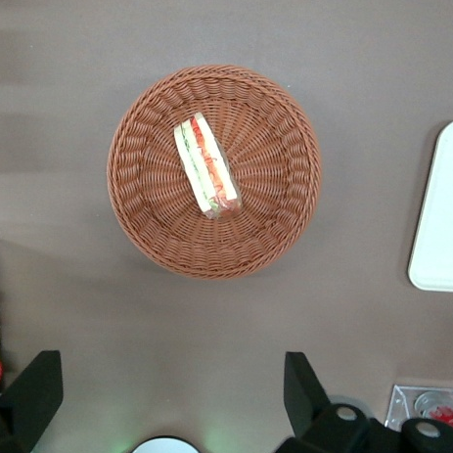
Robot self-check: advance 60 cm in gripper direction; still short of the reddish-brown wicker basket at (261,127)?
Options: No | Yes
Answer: No
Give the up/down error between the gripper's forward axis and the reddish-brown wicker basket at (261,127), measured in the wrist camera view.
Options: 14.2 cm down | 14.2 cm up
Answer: 14.2 cm up
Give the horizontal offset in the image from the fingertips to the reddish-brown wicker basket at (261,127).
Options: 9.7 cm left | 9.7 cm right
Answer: 9.7 cm right
